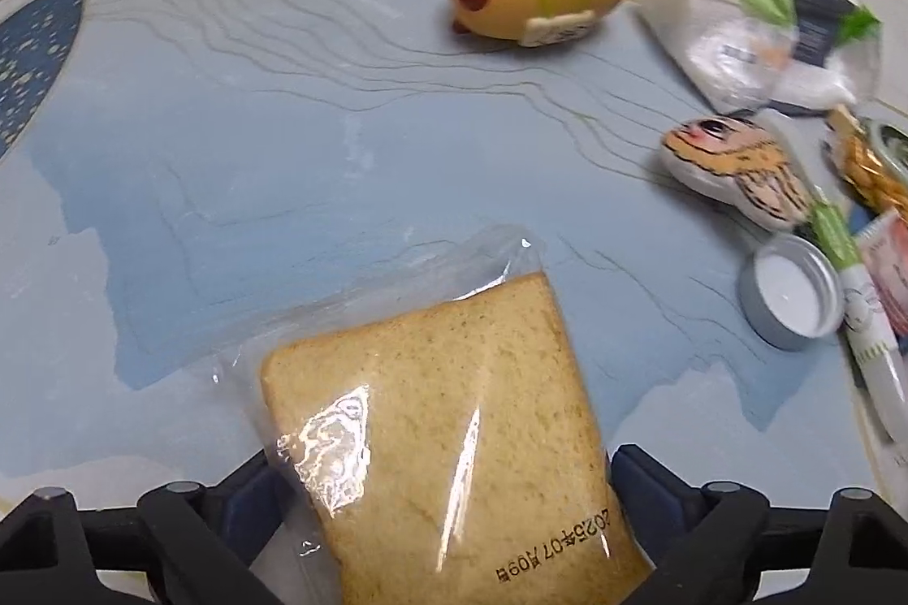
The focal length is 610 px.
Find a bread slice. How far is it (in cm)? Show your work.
Location: (439, 435)
Endpoints: (323, 526), (597, 432)
Size in the image = √((597 − 323)² + (526 − 432)²) = 290 px
Real size ≈ 6.9 cm
Depth = focal length × real size ÷ size in the image = 610 × 6.9 ÷ 290 = 14.5 cm
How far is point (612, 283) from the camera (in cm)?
19.6
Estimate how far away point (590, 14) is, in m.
0.218
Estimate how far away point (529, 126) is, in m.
0.220
